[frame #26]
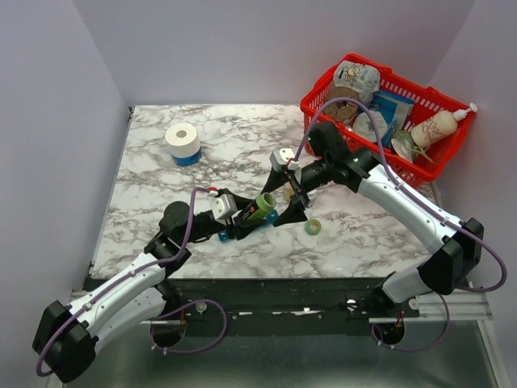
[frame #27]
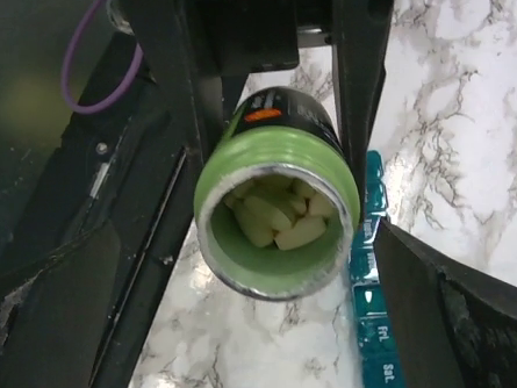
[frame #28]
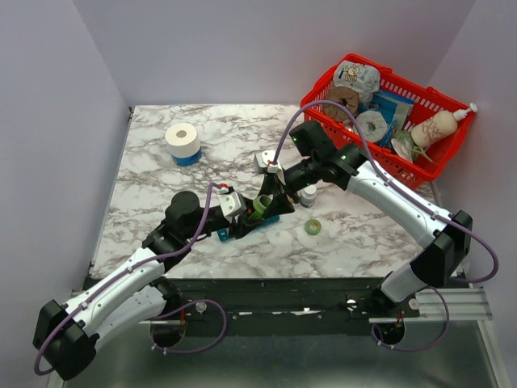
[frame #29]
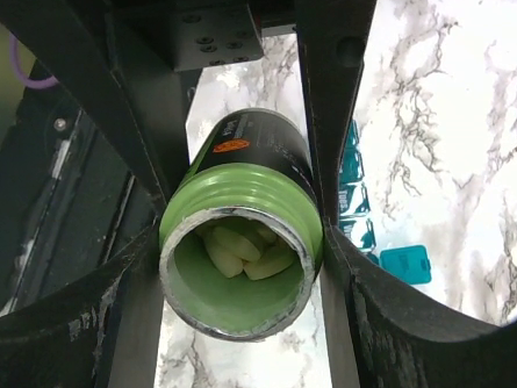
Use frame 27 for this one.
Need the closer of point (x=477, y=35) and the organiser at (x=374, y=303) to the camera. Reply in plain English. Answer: Looks like the organiser at (x=374, y=303).
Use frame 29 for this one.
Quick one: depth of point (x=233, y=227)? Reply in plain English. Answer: Close to 5.6 inches.
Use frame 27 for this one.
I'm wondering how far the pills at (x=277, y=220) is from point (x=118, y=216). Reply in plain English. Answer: ~12.4 inches
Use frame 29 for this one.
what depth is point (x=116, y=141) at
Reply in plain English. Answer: About 5.6 inches.
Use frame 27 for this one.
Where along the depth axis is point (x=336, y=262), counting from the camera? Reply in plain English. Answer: Its depth is about 5.3 inches.
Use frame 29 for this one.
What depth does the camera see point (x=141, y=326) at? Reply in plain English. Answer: About 4.5 inches.
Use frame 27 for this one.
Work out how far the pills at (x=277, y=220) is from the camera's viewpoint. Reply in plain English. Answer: Somewhere near 5.8 inches.
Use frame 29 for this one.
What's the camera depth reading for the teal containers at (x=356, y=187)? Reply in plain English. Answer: Depth: 14.7 inches.
